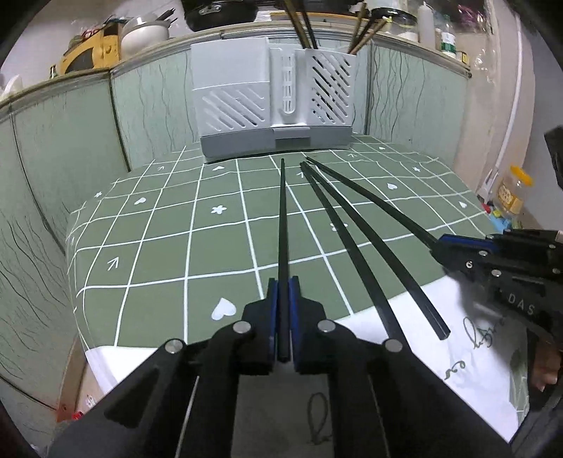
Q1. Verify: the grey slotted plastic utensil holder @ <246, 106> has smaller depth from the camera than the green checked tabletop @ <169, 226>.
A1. No

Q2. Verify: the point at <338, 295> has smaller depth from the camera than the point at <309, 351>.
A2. No

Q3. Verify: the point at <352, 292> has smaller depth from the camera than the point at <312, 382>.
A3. No

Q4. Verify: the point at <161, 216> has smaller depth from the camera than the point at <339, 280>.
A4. No

